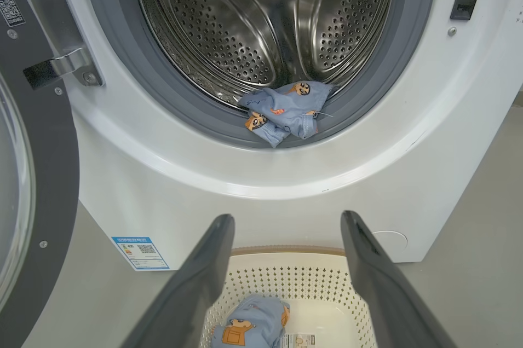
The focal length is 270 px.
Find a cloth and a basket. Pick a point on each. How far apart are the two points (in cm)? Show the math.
Cloth: pixel (285, 108), depth ≈ 33.1 cm
Basket: pixel (304, 278), depth ≈ 46.1 cm
Difference in the image plane ≈ 26.1 cm
Depth difference = 46.1 − 33.1 = 13.0 cm
Distance = √(difference in the image plane² + depth difference²) = √(26.1² + 13.0²) = 29.2 cm
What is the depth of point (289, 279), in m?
0.464
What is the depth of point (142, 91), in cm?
29.1
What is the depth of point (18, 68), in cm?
19.8
